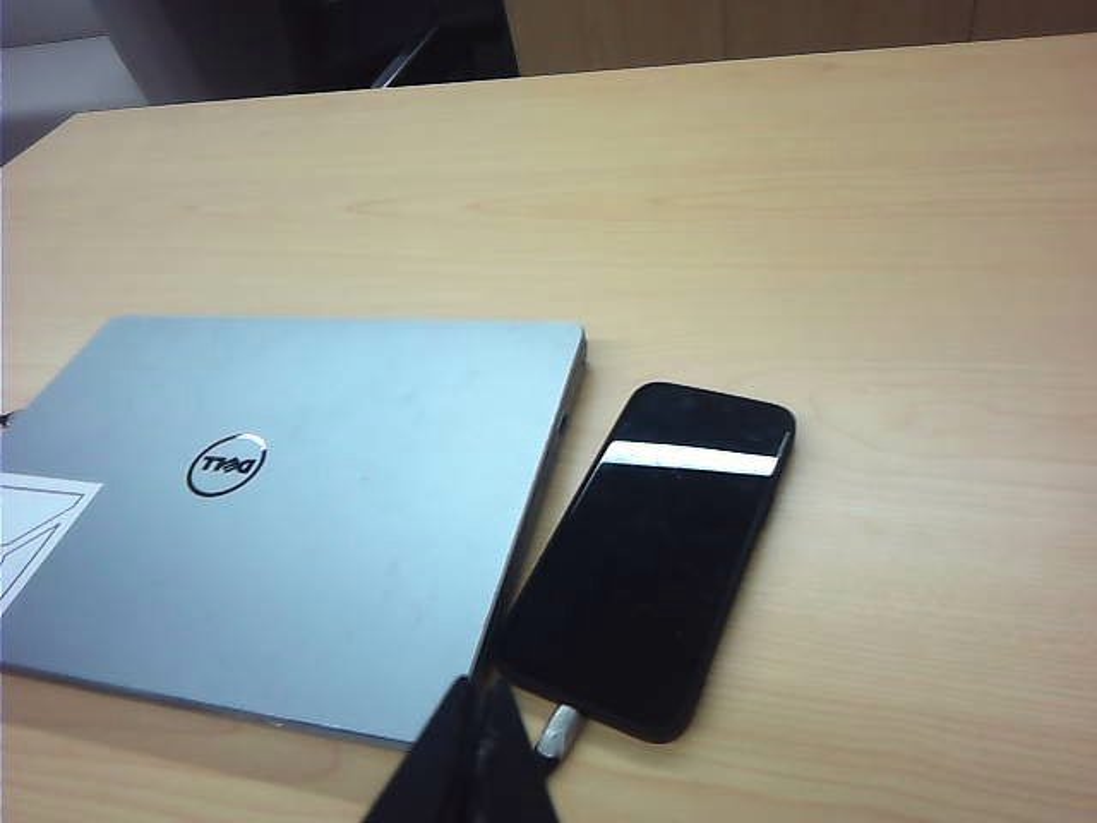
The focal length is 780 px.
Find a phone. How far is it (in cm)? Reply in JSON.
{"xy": [611, 630], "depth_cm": 29.9}
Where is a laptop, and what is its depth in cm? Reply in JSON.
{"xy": [292, 547], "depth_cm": 34.6}
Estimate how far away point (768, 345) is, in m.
0.410
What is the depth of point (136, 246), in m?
0.626
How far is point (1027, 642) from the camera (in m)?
0.278
